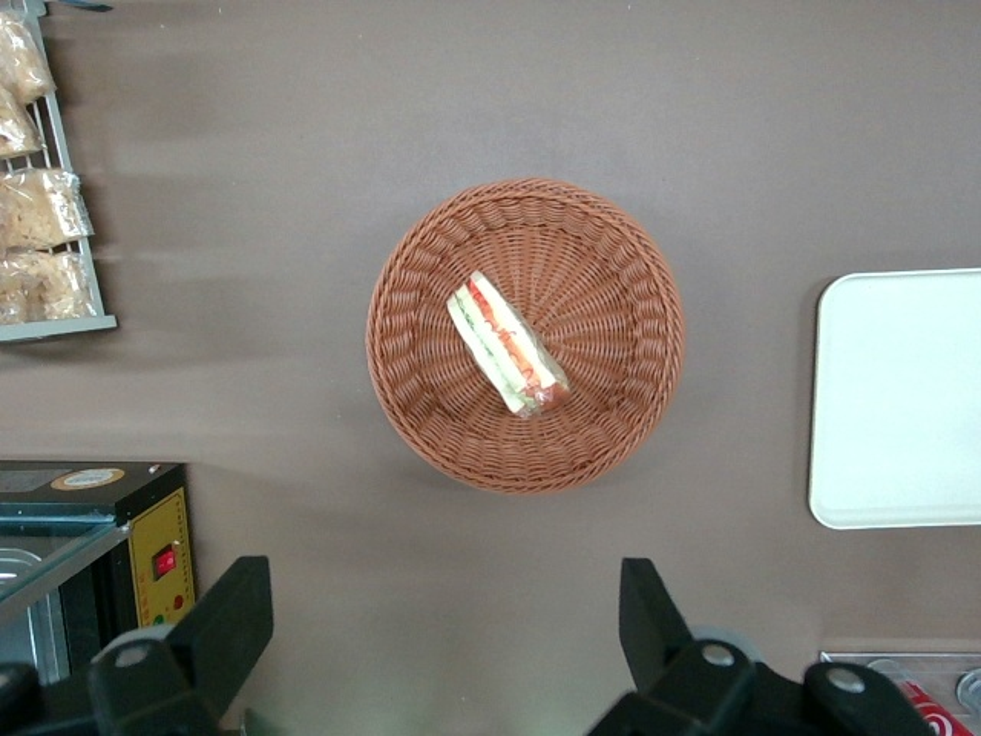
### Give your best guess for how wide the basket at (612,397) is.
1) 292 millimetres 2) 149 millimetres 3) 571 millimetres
1)

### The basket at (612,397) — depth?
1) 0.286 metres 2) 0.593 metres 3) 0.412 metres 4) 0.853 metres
2)

